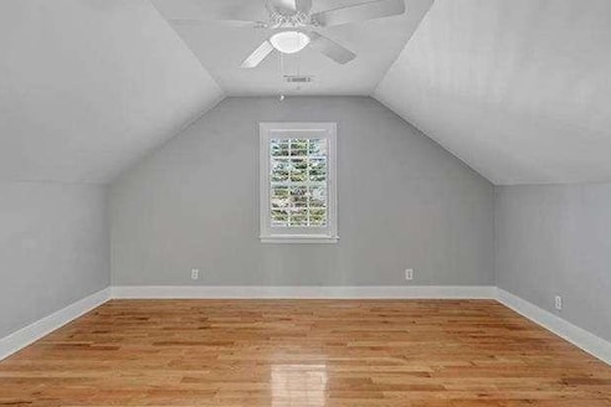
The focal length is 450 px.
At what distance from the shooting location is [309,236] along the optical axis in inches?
214

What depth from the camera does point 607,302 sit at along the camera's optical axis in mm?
3483

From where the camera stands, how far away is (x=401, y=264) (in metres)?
5.44

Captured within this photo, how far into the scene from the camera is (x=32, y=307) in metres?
3.94

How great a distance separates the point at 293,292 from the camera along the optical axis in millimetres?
5451

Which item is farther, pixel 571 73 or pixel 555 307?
pixel 555 307

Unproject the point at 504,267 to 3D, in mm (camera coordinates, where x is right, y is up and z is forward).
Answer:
(2290, -732, 5201)

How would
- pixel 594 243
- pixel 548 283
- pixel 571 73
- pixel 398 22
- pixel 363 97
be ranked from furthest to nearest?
1. pixel 363 97
2. pixel 548 283
3. pixel 594 243
4. pixel 398 22
5. pixel 571 73

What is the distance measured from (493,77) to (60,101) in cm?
294

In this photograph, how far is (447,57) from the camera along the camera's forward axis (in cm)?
327

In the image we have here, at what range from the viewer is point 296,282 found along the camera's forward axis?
546cm

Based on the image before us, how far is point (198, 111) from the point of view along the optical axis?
5131 millimetres

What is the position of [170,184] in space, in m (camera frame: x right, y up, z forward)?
(-1.64, 0.24, 5.44)

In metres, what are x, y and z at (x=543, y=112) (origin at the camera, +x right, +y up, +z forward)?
(1.59, 0.61, 3.01)

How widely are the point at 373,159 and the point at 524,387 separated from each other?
9.98ft

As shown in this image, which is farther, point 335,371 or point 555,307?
point 555,307

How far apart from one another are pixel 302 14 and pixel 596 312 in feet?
10.6

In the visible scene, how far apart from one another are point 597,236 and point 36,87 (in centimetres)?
417

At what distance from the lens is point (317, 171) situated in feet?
18.0

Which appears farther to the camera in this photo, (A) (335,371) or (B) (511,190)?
(B) (511,190)

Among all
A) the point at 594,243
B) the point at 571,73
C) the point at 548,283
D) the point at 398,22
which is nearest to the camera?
the point at 571,73

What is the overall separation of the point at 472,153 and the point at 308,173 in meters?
1.88

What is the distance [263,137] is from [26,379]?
3382 mm
